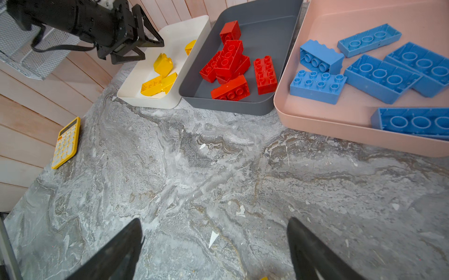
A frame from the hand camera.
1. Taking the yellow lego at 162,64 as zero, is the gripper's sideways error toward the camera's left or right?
right
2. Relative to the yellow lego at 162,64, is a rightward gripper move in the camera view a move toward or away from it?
away from
